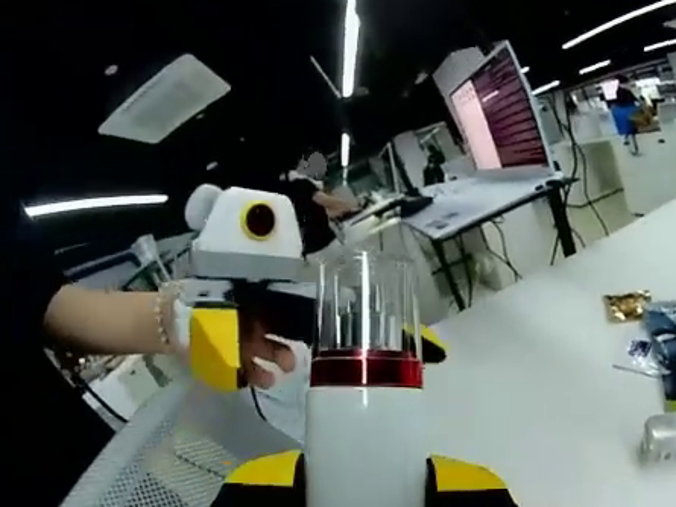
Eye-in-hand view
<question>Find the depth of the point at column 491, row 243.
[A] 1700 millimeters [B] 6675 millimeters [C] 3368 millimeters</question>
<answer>[A] 1700 millimeters</answer>
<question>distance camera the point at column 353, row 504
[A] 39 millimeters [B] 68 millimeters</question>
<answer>[B] 68 millimeters</answer>
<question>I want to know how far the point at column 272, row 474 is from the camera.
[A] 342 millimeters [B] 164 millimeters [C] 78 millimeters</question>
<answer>[C] 78 millimeters</answer>
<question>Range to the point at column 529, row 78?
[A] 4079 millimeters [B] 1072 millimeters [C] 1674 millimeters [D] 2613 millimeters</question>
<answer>[A] 4079 millimeters</answer>
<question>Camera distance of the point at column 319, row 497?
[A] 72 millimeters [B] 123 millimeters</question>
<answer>[A] 72 millimeters</answer>
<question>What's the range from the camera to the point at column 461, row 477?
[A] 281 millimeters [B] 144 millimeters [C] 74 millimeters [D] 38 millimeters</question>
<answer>[C] 74 millimeters</answer>
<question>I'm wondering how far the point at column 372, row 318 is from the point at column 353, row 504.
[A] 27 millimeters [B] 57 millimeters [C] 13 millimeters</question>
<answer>[B] 57 millimeters</answer>
